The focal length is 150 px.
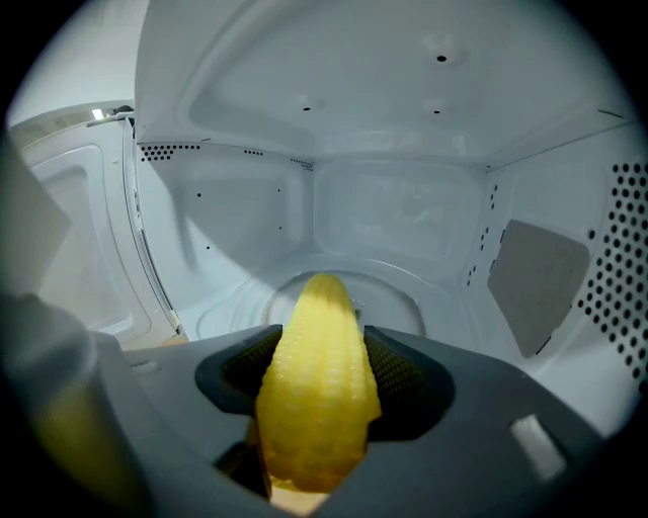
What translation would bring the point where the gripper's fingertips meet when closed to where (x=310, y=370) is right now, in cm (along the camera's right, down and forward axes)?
(0.0, 0.1, -4.4)

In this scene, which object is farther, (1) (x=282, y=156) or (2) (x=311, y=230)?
(2) (x=311, y=230)

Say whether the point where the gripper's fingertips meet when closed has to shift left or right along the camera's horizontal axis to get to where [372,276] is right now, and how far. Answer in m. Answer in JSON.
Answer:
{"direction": "right", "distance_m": 0.077}

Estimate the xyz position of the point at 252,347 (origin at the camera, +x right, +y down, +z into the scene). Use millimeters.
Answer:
(-33, 42, 60)

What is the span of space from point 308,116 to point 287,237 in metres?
0.194

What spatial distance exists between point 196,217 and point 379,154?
0.258m

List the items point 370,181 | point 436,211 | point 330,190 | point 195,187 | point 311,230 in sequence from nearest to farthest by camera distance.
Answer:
point 195,187 < point 436,211 < point 370,181 < point 330,190 < point 311,230

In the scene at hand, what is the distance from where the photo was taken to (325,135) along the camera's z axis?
0.170 meters

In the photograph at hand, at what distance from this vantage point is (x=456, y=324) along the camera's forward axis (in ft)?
0.424

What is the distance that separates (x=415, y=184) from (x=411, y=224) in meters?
0.060

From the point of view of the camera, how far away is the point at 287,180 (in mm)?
243

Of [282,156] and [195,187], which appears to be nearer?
[195,187]

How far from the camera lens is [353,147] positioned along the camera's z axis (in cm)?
19.3

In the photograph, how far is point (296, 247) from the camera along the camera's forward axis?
0.936 ft

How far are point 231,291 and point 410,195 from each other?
0.287 metres

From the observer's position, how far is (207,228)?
0.522ft

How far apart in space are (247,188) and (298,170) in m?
0.099

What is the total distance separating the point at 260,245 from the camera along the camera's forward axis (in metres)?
0.234

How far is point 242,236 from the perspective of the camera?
0.205 metres

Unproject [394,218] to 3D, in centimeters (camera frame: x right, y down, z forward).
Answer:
(11.2, -6.1, 23.0)

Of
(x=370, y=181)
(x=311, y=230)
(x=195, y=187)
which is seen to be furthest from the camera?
(x=311, y=230)

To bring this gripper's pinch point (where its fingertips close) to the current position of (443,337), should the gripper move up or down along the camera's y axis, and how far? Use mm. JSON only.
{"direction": "down", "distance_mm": 29}

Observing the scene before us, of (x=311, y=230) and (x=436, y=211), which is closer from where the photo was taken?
(x=436, y=211)

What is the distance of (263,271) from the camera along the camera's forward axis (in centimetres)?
22.4

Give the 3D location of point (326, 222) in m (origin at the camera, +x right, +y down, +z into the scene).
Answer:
(0.004, -0.066, 0.294)

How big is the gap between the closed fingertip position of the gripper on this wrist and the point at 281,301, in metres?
0.076

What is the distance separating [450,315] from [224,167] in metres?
0.319
